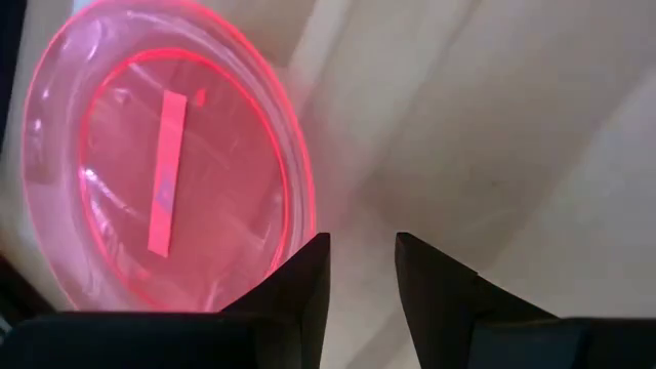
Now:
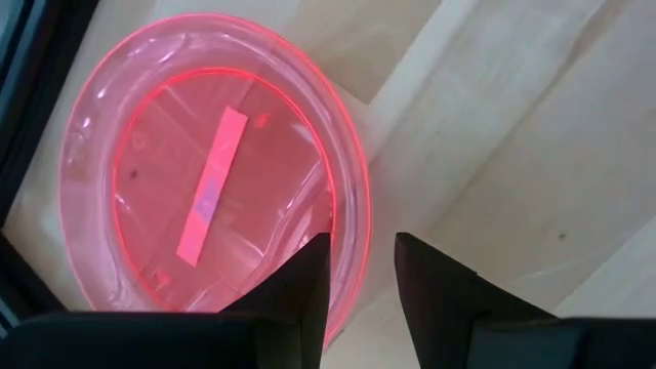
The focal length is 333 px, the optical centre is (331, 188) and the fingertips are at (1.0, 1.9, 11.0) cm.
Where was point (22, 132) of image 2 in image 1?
out of view
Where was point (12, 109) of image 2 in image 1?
out of view
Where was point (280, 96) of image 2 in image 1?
[210, 69]
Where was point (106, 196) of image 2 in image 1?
[72, 195]
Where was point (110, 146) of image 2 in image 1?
[67, 146]
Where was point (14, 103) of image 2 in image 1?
out of view
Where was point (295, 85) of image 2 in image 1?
[220, 54]
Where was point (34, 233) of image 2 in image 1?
[15, 242]
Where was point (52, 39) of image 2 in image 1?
out of view
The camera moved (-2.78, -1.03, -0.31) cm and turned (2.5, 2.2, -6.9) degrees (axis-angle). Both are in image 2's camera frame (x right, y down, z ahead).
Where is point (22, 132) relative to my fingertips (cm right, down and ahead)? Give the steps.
In image 1: out of view, so can't triangulate
Depth by eye ≈ 18.0 cm
Right of the camera ≈ -16.9 cm
Down from the camera ≈ -3.0 cm
Offset = (right, down, depth) − fingertips = (-16.9, -3.0, 18.0) − (1.0, 1.9, 11.0) = (-17.9, -4.9, 7.0) cm
Is that point where the fingertips would close? no
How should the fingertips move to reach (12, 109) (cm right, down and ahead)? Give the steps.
In image 1: out of view, so can't triangulate
Depth by eye ≈ 17.4 cm
Right of the camera = (x − centre x) × depth ÷ focal length = (12 − 331) × 17.4 ÷ 333 = -16.7 cm
Down from the camera = (y − centre y) × depth ÷ focal length = (109 − 188) × 17.4 ÷ 333 = -4.1 cm
Offset = (right, down, depth) − fingertips = (-16.7, -4.1, 17.4) − (1.0, 1.9, 11.0) = (-17.7, -6.0, 6.4) cm
Is that point where the fingertips would close? no
